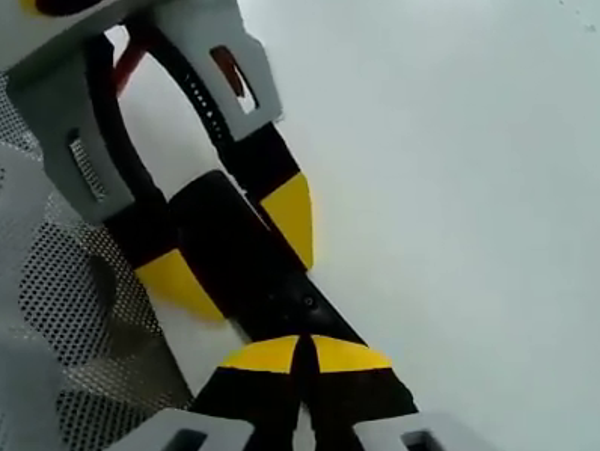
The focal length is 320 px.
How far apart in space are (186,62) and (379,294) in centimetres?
13.2

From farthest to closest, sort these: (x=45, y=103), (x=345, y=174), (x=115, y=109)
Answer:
(x=345, y=174) > (x=115, y=109) > (x=45, y=103)

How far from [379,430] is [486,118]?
0.207 metres

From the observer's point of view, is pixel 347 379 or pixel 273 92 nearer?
pixel 347 379

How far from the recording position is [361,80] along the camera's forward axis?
20.0 cm

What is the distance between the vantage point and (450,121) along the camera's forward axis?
0.185 m

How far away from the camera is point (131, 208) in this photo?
105mm

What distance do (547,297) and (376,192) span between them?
0.123 metres

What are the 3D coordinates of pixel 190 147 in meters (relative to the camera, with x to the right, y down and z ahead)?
(-0.069, -0.048, 0.188)

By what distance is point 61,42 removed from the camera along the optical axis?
59mm

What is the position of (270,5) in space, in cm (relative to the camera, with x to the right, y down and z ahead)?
(-2.8, -20.3, 24.3)

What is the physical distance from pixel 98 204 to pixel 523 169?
233 mm

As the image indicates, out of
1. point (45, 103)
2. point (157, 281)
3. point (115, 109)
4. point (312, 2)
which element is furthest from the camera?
point (312, 2)

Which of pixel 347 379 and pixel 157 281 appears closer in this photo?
pixel 347 379

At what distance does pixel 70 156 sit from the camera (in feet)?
0.286

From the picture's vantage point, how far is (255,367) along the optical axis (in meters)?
0.086

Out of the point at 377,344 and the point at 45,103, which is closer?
the point at 45,103

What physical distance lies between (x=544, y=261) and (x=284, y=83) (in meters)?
0.206

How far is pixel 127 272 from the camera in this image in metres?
0.159

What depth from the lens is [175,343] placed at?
0.479ft

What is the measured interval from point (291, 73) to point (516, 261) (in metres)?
0.191

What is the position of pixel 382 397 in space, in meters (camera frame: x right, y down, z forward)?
(0.021, 0.045, 0.071)

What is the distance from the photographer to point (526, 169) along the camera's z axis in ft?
0.555
